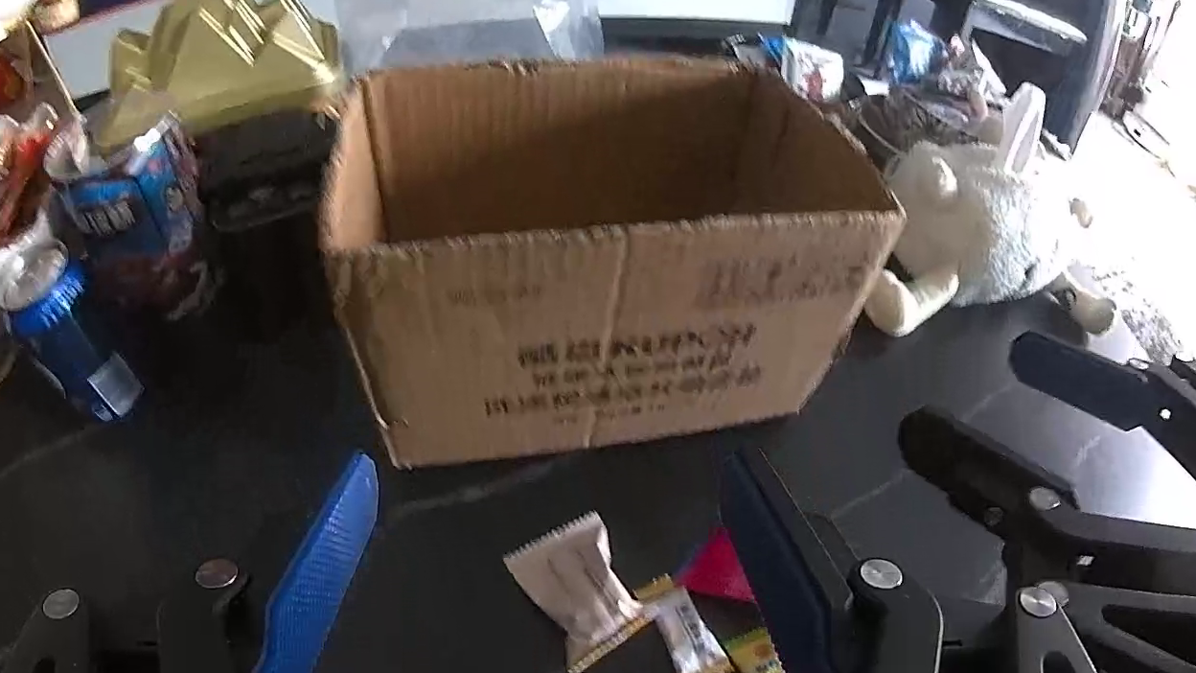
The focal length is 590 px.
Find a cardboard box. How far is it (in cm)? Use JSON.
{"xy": [567, 256], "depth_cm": 19.8}
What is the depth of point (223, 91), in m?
0.36
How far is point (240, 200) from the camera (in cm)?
33.8
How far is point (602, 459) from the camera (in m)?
0.31
